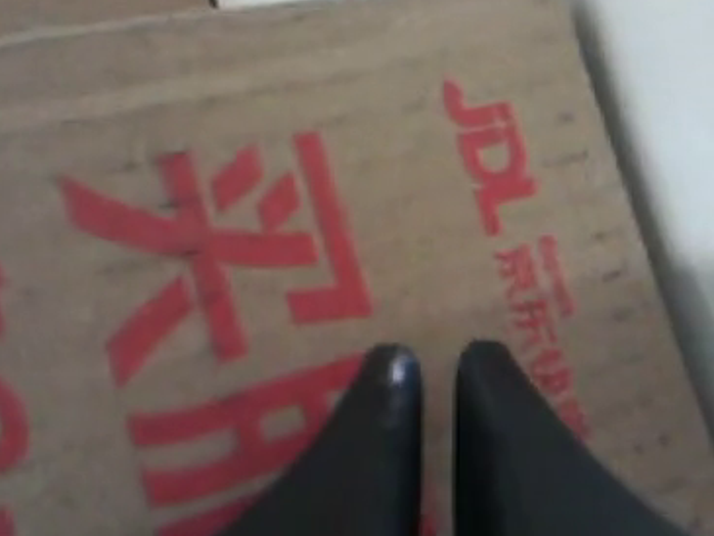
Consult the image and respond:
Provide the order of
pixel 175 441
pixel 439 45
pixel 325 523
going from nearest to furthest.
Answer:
pixel 325 523, pixel 175 441, pixel 439 45

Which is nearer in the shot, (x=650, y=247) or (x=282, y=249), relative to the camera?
(x=282, y=249)

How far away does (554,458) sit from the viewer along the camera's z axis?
0.088 metres

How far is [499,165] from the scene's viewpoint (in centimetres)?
14.0

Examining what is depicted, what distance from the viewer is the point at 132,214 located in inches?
4.57

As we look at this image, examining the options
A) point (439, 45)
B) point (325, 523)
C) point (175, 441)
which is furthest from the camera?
point (439, 45)

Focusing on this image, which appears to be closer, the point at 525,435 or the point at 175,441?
the point at 525,435

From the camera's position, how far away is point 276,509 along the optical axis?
0.079 m

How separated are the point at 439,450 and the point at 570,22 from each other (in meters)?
0.071

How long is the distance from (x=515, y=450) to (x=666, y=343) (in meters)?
0.067

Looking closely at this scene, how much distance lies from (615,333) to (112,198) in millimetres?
75

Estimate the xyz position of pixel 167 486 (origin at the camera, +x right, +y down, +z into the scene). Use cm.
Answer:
(-2.1, 2.5, 11.4)

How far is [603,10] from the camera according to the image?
5.90 inches

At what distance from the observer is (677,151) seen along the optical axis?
0.471 feet

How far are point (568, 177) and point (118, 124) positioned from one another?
0.220 ft

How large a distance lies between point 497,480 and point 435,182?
0.058 metres

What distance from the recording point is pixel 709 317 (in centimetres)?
14.7

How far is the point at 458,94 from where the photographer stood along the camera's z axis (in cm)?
13.9

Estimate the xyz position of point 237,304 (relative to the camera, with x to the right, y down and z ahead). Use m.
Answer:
(-0.015, 0.004, 0.120)

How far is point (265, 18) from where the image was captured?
12.8 cm

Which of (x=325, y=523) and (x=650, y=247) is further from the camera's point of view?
(x=650, y=247)

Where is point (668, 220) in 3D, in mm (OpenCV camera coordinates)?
(49, -7, 149)
